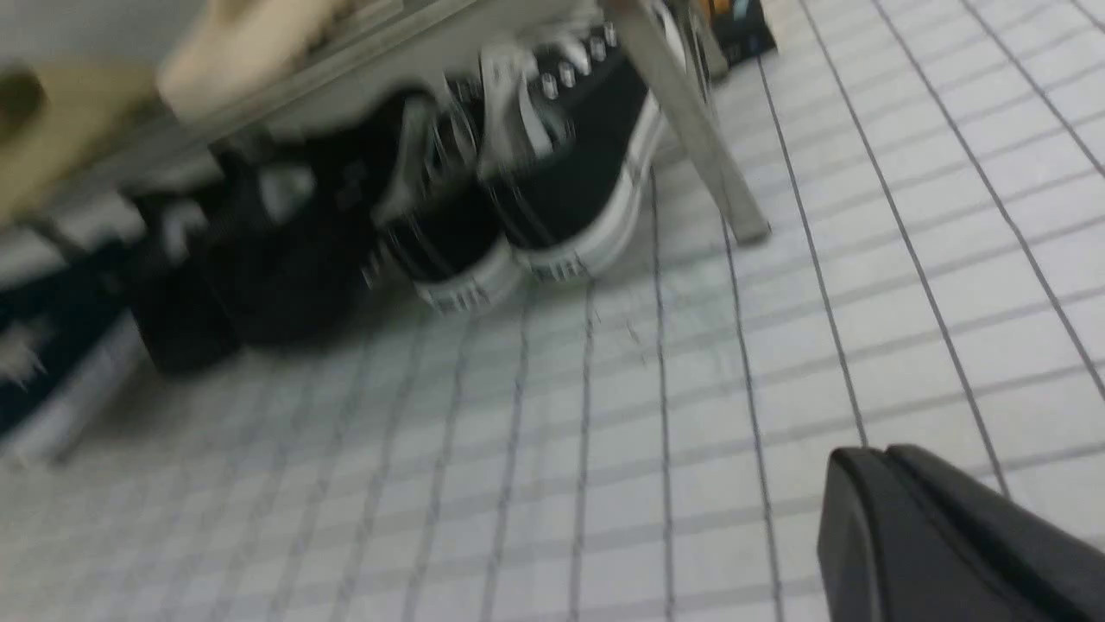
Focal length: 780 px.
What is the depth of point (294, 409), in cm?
55.1
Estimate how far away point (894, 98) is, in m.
0.47
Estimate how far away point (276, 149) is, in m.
0.54
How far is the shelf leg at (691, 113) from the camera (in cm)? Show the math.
Physical size ≈ 2.2 cm
Endpoints: (670, 127), (708, 104)
Apparent size = √((708 - 670)² + (127 - 104)²) = 44 px
Distance from the camera = focal length · physical size / apparent size = 780 · 2.2 / 44 = 39.0 cm
